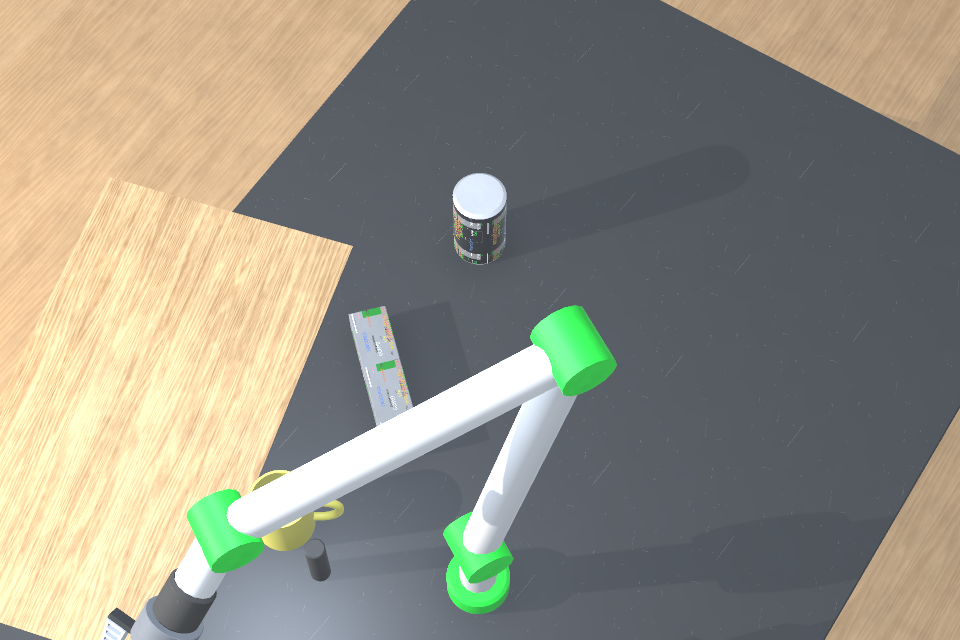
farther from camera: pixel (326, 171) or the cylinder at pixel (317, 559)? Pixel (326, 171).
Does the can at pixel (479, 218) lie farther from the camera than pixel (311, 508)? Yes.
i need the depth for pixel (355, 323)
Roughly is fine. 209cm.
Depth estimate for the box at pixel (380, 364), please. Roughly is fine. 206cm.
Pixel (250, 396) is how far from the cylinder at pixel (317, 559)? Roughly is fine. 27cm.
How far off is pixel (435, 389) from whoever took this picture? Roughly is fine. 209cm.
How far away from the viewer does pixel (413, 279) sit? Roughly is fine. 216cm.
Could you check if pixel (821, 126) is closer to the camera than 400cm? Yes.
